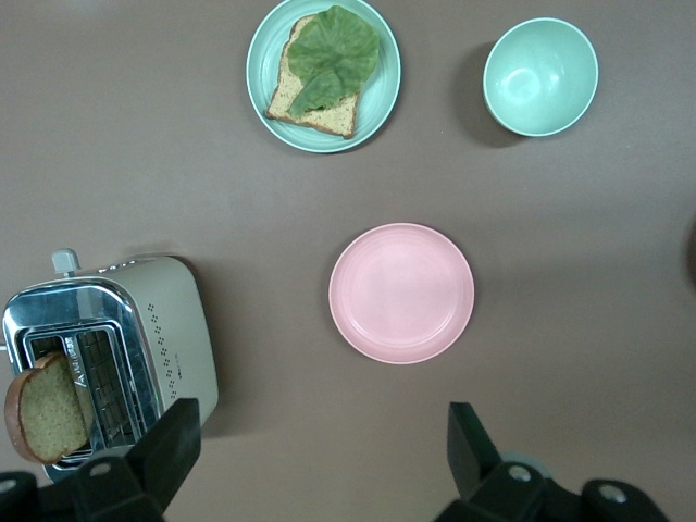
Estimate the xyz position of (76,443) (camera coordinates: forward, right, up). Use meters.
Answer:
(0.457, -0.301, -0.194)

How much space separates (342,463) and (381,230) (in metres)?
0.364

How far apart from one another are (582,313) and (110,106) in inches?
28.32

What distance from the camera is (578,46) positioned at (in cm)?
50.3

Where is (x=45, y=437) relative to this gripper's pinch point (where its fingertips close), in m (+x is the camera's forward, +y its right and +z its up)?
(0.258, -0.299, -0.112)

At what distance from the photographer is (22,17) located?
562mm

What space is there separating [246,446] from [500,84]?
0.632 meters

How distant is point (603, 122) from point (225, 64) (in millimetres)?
508

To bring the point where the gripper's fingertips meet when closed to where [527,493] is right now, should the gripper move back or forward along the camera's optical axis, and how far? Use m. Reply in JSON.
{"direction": "back", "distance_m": 0.067}

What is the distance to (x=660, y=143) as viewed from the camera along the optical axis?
0.553 m

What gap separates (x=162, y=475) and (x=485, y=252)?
0.530 m

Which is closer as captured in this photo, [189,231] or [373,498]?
[189,231]

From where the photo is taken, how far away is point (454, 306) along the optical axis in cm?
59.6

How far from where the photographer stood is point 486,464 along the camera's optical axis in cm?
11.4

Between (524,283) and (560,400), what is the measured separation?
186 millimetres

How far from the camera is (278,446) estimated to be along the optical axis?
2.116 ft

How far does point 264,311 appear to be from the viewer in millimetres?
613

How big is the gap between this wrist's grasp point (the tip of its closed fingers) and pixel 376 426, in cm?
50.5

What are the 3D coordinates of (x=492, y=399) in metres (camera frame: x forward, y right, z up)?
(0.618, 0.207, -0.197)

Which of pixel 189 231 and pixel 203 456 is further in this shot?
pixel 203 456

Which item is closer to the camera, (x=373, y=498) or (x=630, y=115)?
(x=630, y=115)

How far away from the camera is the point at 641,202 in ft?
1.857

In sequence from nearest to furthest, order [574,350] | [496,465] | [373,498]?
1. [496,465]
2. [574,350]
3. [373,498]

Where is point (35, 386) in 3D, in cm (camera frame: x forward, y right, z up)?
(41.8, -31.6, -12.1)

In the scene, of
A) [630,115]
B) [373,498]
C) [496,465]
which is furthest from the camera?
[373,498]

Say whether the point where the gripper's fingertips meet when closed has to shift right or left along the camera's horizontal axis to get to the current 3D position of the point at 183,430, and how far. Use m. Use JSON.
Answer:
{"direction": "left", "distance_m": 0.044}

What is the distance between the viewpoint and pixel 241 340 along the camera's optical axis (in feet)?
2.038
